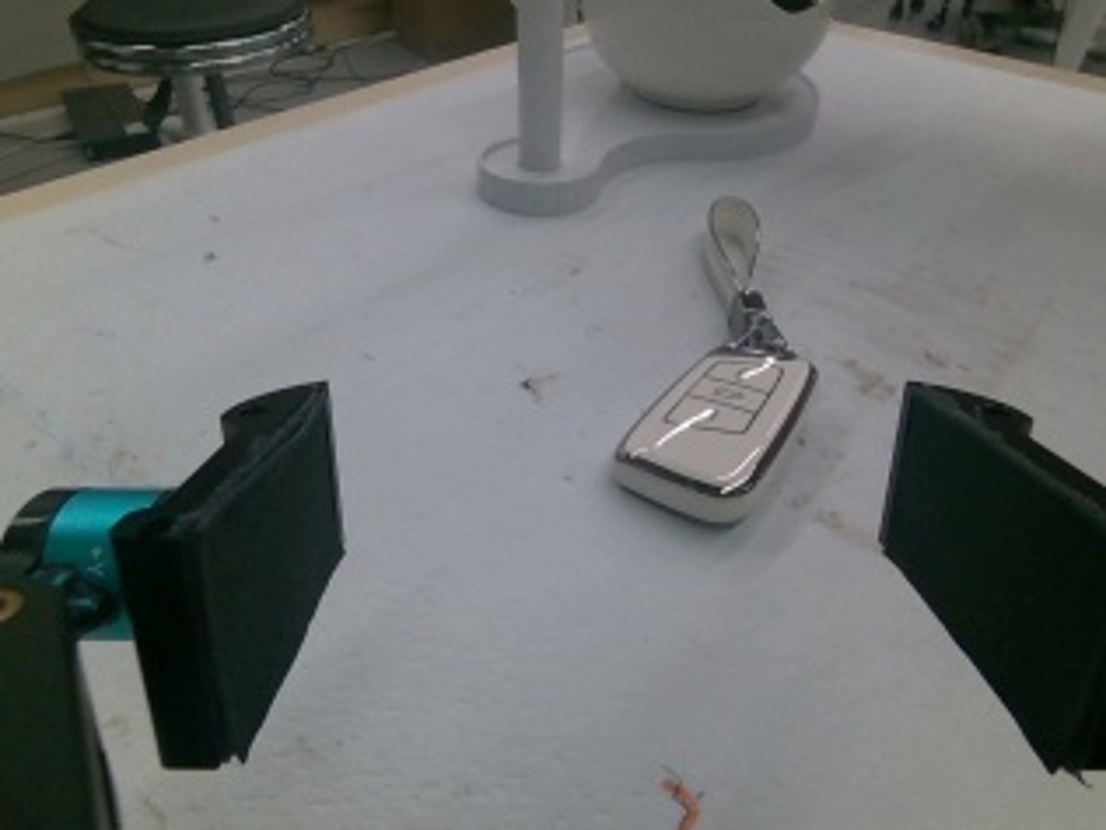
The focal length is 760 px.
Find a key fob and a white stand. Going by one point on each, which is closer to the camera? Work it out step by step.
Key fob: pixel (701, 446), depth ≈ 20.5 cm
White stand: pixel (547, 169), depth ≈ 34.8 cm
Depths: 20.5 < 34.8
Answer: key fob
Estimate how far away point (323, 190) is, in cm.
35.6
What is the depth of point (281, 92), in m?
2.206
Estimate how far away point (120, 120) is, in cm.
187.4
